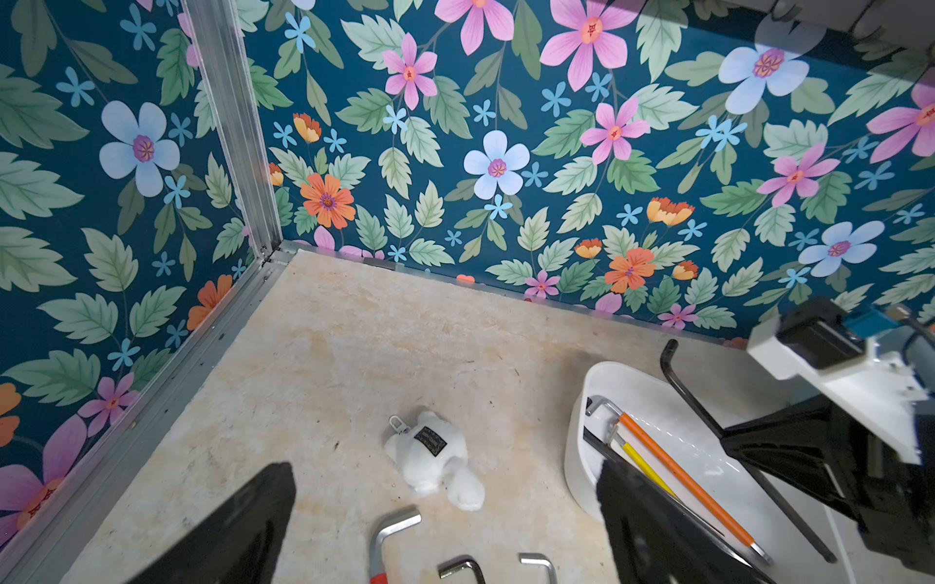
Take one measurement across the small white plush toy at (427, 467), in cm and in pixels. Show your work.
True span ≈ 6.5 cm
Edges: (407, 482), (465, 441)
Span in pixels = √((465 - 407)² + (482 - 441)²) = 71 px
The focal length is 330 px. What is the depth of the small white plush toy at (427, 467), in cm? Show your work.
Depth = focal length · true span / span in pixels = 330 · 6.5 / 71 = 30.2 cm
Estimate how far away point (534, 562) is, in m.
0.30
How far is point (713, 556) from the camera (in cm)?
6.5
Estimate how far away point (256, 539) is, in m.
0.08
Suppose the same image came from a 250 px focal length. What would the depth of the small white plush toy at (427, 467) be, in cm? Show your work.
Depth = focal length · true span / span in pixels = 250 · 6.5 / 71 = 22.9 cm
